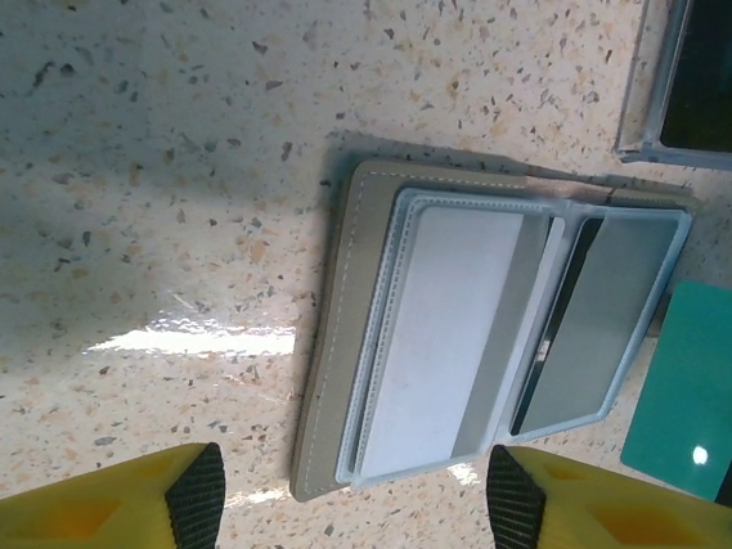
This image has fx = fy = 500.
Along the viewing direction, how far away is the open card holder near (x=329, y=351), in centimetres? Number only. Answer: 13.3
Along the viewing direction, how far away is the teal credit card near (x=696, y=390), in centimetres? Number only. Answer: 19.2
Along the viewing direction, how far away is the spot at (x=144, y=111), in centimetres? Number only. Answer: 9.6
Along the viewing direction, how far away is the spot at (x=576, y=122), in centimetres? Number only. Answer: 15.6
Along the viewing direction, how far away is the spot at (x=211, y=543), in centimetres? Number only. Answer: 8.6
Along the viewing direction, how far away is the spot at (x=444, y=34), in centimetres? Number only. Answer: 12.2
